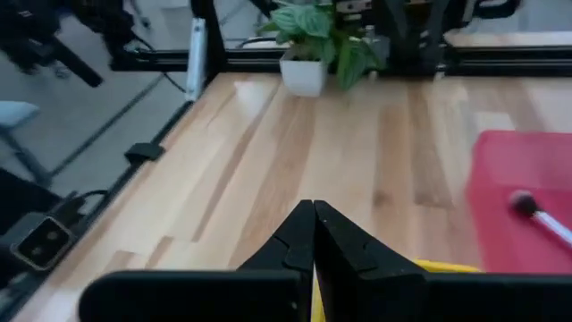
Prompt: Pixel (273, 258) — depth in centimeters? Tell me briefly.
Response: About 6.3 centimeters.

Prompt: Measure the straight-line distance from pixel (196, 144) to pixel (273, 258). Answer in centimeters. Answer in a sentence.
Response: That's roughly 40.2 centimeters.

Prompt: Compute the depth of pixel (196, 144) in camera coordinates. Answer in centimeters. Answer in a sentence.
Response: Its depth is about 44.0 centimeters.

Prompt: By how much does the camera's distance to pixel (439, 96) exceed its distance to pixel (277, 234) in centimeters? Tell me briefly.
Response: About 38.4 centimeters further away.

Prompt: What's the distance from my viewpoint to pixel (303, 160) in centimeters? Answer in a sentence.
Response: That's 38.8 centimeters.

